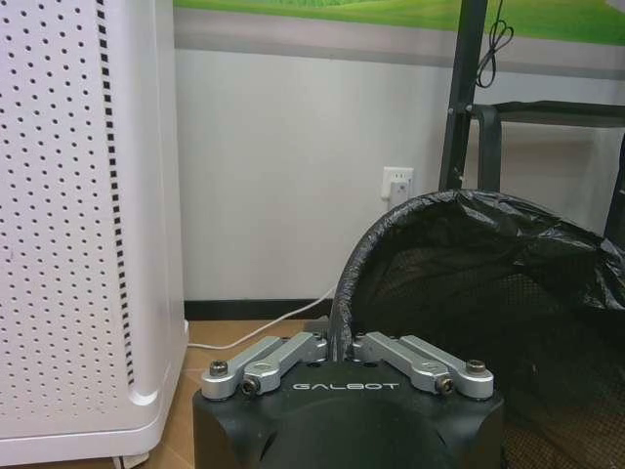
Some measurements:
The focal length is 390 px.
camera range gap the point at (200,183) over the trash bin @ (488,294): 0.69 metres.
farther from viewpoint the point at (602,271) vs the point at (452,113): The point at (452,113).
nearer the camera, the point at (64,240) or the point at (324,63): The point at (64,240).
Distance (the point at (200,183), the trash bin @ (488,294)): 0.83 metres.
